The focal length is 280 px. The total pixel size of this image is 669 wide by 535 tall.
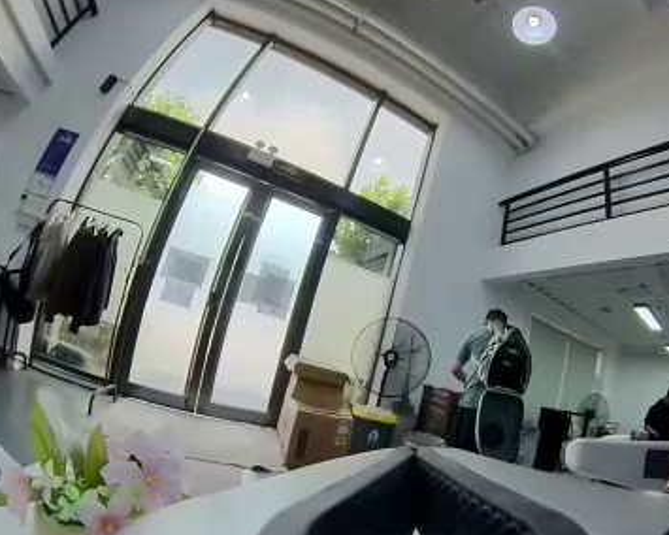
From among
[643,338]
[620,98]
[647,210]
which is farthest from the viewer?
[643,338]

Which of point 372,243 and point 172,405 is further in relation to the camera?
point 372,243

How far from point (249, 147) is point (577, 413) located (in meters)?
6.390

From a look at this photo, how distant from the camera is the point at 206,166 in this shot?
3.029m

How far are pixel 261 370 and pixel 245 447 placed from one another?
2.734 feet

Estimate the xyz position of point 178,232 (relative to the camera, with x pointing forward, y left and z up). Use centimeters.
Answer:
(285.4, 155.9, 36.9)

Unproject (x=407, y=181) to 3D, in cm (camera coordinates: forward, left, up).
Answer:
(376.1, -95.0, 118.3)

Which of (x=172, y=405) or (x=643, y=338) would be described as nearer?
(x=172, y=405)

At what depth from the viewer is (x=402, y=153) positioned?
382.2 centimetres

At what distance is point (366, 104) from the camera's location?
3.777 meters

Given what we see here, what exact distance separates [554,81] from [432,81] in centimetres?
205.5

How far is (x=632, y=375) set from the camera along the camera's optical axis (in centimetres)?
383.7

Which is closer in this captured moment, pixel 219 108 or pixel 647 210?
pixel 647 210

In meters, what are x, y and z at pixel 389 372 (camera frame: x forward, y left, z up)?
(2.661, -0.514, -1.036)

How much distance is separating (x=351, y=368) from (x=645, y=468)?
317.2cm

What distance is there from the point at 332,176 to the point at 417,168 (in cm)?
126.7

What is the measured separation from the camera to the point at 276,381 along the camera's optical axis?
9.285 feet

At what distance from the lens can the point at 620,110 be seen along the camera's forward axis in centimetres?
230.4

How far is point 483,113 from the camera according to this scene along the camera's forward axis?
3675 mm

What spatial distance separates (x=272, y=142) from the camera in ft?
10.808

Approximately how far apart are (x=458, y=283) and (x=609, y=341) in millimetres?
5086

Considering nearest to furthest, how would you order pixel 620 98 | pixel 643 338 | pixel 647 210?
pixel 647 210 → pixel 620 98 → pixel 643 338

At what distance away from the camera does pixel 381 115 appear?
3.824 m
